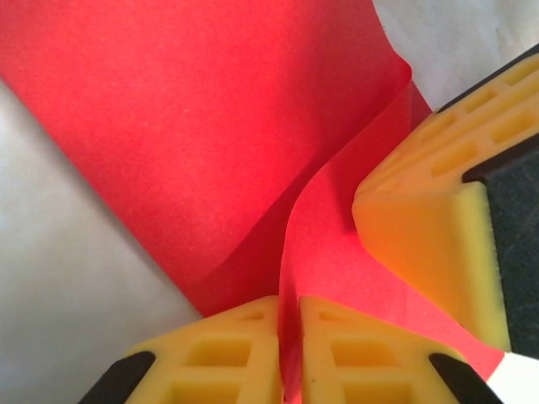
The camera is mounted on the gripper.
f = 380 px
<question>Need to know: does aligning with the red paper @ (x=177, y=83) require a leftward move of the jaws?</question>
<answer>Yes</answer>
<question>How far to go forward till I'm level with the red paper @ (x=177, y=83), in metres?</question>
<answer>Moving straight along its axis, the tool tip reaches the level of the red paper @ (x=177, y=83) after 0.016 metres.</answer>
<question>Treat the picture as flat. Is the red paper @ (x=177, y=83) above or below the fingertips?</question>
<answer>In the picture, the red paper @ (x=177, y=83) is above the fingertips.</answer>
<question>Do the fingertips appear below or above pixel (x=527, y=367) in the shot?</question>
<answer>The fingertips appear above pixel (x=527, y=367) in the shot.</answer>
